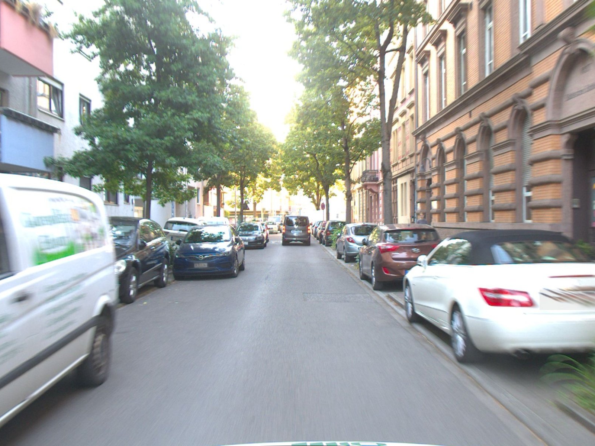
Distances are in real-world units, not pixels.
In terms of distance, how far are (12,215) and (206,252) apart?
12365 mm

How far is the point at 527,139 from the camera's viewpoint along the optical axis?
17933mm

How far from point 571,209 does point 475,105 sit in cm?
812

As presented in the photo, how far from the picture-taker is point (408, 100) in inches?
1381

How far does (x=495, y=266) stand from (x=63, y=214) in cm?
421

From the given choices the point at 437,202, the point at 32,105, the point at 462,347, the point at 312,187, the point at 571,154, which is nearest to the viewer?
the point at 462,347

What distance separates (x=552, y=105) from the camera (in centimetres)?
1486

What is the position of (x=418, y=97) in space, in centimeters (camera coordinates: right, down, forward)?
(655, -647, 3229)

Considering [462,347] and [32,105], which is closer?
[462,347]

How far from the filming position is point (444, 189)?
91.5 feet

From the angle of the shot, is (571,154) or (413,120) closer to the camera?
(571,154)

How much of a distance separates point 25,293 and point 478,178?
19.6 m

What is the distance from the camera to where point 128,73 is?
1842cm

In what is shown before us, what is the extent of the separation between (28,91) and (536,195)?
15.4 m

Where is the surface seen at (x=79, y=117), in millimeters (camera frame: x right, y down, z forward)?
(-8365, -3844, 23111)

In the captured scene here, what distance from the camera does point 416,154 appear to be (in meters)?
32.4

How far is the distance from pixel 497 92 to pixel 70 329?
17.6 meters

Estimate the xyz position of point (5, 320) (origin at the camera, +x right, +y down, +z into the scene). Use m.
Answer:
(-1.80, 0.57, 3.72)

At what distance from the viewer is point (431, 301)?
8085mm

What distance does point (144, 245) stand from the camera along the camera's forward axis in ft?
42.8

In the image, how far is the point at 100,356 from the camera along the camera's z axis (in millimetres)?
5676

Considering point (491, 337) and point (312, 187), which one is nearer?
point (491, 337)

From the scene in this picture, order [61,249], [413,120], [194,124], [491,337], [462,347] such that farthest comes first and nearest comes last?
[413,120] > [194,124] > [462,347] > [491,337] > [61,249]
